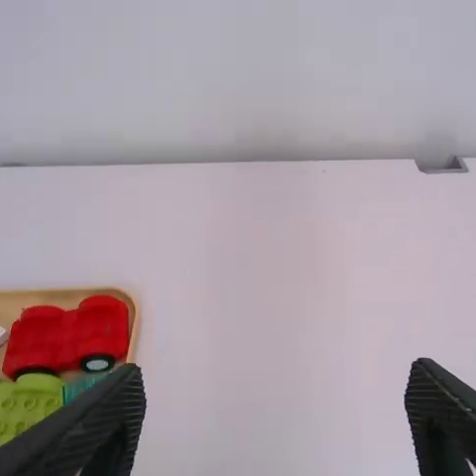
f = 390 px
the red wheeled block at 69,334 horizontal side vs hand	left
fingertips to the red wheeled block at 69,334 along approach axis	0.179 m
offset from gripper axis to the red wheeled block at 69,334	left 0.169 m / down 0.134 m
